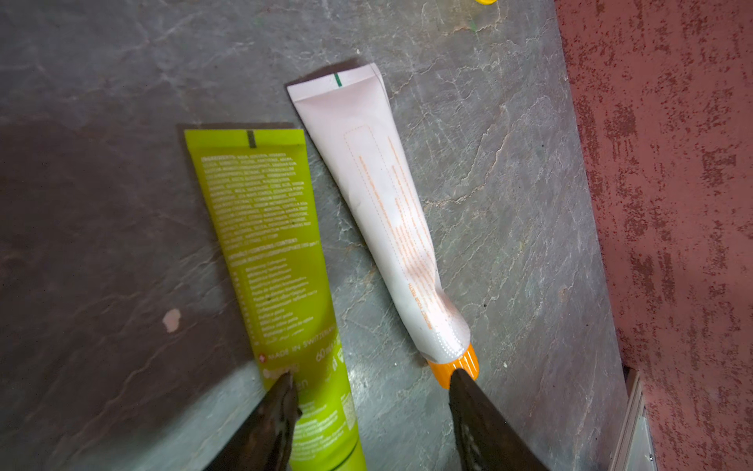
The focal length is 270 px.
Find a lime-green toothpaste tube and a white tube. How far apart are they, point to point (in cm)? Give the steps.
Lime-green toothpaste tube: at (252, 165), depth ~ 10.5 cm
White tube: at (341, 103), depth ~ 12.8 cm
Offset across the image ~ 4.7 cm
Depth offset = 12.8 - 10.5 = 2.3 cm
Total distance = sqrt(offset across the image**2 + depth offset**2) = sqrt(4.7**2 + 2.3**2) = 5.2 cm
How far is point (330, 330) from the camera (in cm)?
11.8
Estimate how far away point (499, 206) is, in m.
0.23
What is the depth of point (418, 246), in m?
0.14
